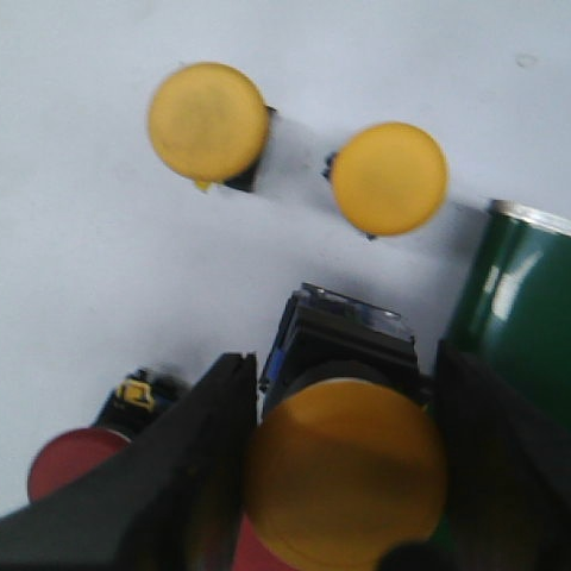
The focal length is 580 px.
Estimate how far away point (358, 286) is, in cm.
26.7
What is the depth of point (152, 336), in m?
0.265
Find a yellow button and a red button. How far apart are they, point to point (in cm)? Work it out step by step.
Yellow button: at (346, 470), depth ≈ 10.5 cm
Red button: at (74, 462), depth ≈ 19.4 cm
Gap in the image plane ≈ 9.4 cm
Depth gap = 19.4 - 10.5 = 8.9 cm
Straight-line distance = √(gap in the image plane² + depth gap²) = √(9.4² + 8.9²) = 12.9 cm
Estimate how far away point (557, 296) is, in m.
0.199
